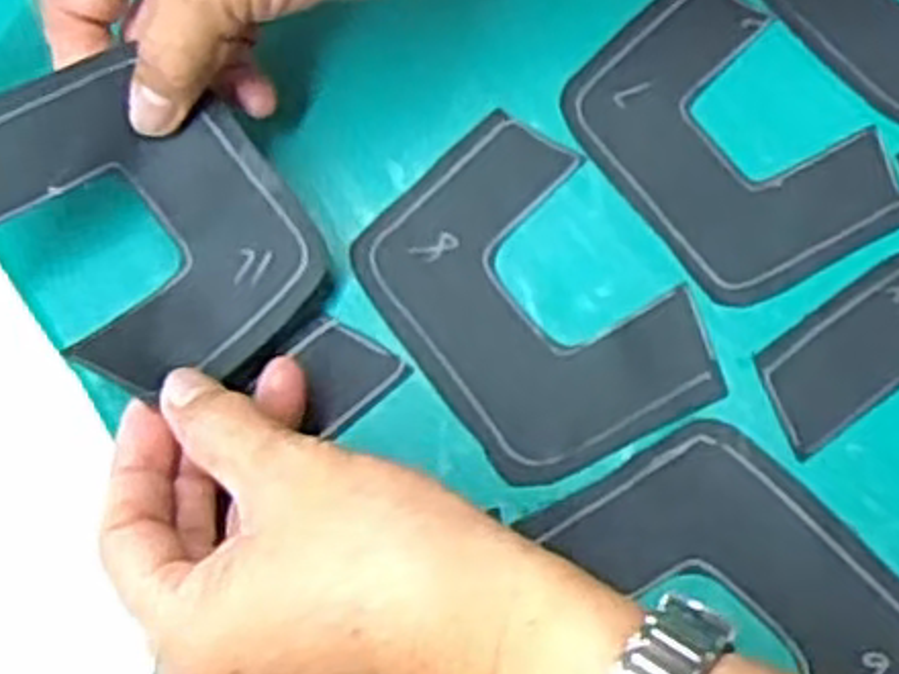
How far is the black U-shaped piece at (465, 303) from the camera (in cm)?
38.0
